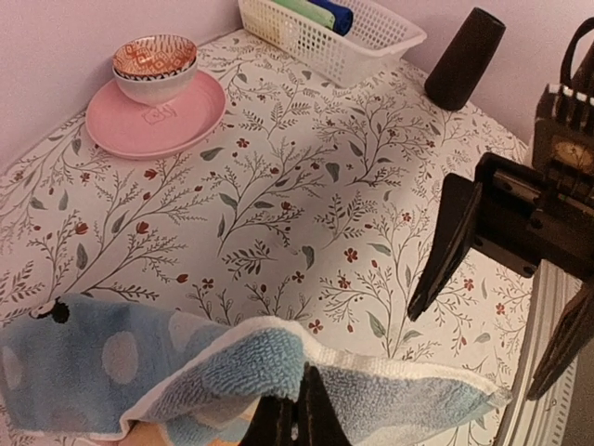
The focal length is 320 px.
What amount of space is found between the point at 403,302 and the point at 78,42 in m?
0.538

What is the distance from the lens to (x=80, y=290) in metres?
0.265

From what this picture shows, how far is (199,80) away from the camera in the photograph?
435 millimetres

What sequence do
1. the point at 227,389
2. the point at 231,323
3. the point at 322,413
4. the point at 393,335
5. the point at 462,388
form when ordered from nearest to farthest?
the point at 322,413 < the point at 227,389 < the point at 462,388 < the point at 231,323 < the point at 393,335

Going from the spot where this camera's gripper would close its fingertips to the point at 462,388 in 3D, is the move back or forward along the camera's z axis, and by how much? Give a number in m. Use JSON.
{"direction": "forward", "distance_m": 0.018}

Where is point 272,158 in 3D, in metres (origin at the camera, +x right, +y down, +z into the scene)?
(-0.028, -0.077, 0.403)

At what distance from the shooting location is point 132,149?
35.7cm

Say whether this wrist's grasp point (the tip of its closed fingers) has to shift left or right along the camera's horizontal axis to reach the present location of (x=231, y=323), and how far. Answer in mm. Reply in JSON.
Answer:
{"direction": "left", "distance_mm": 59}

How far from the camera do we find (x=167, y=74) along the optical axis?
342 mm

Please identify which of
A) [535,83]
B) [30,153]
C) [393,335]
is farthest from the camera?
[535,83]

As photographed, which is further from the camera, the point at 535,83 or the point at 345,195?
the point at 535,83

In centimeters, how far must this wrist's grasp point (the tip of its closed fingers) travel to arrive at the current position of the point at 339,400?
2.2

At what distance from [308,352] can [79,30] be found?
0.472 metres

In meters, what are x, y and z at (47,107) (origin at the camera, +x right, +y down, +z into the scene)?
(-0.352, -0.159, 0.339)

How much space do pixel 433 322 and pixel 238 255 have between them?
0.232 metres

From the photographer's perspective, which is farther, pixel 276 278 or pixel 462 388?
pixel 276 278

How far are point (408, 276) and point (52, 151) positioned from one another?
0.489m

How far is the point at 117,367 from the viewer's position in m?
0.240

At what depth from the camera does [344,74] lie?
0.486 m

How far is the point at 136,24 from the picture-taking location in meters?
0.388

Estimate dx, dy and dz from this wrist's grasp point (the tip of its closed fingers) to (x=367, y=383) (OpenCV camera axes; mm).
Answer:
(25, 5, 5)

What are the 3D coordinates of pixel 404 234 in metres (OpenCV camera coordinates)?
(0.138, 0.020, 0.381)

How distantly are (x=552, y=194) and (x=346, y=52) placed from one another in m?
0.401

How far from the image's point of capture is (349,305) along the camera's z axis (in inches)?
12.56

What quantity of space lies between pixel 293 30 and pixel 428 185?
340mm

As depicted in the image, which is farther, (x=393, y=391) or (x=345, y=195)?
(x=345, y=195)

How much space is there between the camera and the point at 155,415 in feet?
0.411
